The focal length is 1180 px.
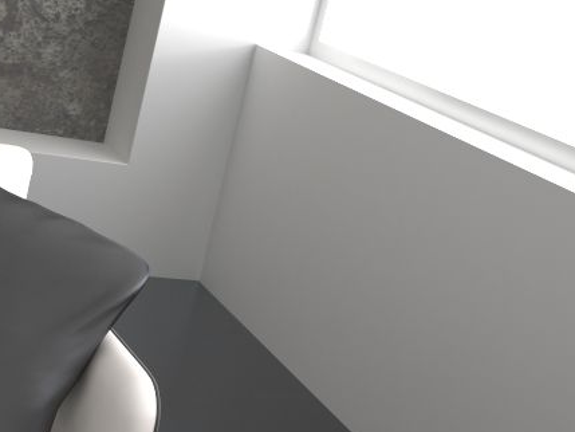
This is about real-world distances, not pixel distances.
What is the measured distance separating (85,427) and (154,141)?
8.07ft

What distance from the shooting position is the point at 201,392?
3272 mm

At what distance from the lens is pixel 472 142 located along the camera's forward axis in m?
2.95

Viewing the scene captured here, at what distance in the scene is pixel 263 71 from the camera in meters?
3.97

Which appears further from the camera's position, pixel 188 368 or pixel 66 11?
pixel 66 11

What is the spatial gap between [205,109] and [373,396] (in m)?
1.31

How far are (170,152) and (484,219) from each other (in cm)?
151

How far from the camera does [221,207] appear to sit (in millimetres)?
4139

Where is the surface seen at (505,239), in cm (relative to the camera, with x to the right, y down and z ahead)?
(51, 5, 276)

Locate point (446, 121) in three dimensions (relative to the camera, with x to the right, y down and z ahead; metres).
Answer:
(0.44, -0.26, 3.25)

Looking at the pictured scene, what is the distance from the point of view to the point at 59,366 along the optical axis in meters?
1.59

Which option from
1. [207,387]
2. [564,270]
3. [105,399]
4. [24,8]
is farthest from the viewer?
[24,8]

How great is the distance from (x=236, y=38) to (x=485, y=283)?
5.14ft

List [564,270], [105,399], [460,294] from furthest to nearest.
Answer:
[460,294], [564,270], [105,399]

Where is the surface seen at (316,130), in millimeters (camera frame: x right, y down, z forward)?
(91, -261, 3604)

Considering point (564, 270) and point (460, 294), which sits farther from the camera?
point (460, 294)

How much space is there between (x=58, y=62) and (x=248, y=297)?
1046mm

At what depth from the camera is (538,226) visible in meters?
2.66

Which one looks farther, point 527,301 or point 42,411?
point 527,301

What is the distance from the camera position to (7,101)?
13.2ft

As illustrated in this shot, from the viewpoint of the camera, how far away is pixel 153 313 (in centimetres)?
380

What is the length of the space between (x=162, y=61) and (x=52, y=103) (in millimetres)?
453

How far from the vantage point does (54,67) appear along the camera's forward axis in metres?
4.06
